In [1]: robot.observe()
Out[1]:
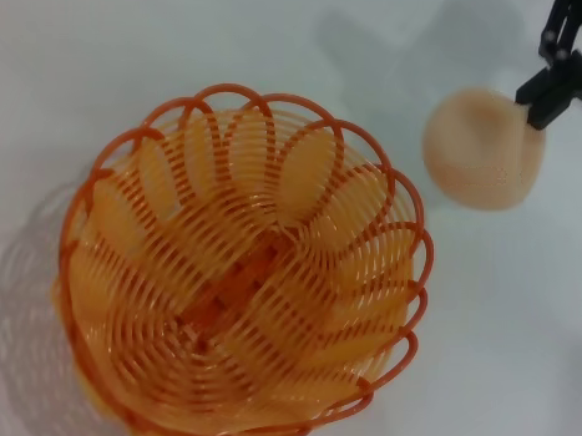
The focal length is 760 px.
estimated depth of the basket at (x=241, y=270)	12.0 in
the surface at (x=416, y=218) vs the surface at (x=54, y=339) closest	the surface at (x=54, y=339)
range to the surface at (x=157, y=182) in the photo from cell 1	11.4 in
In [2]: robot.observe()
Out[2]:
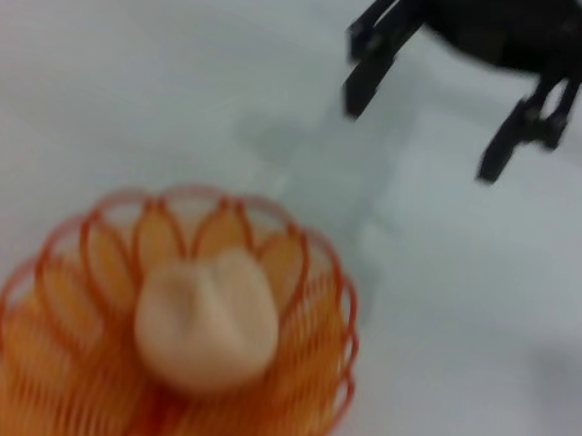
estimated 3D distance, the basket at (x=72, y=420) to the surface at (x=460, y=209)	11.1 in
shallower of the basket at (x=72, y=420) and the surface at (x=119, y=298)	the basket at (x=72, y=420)
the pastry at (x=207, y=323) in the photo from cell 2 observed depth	11.0 in
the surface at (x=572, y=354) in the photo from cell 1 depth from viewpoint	15.5 in
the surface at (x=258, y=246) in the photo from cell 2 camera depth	13.9 in
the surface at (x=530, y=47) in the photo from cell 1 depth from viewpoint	21.5 in
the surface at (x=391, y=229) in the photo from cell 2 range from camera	17.2 in
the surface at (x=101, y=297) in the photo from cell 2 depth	12.2 in
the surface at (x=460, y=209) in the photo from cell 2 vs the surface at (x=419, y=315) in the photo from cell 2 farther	the surface at (x=460, y=209) in the photo from cell 2
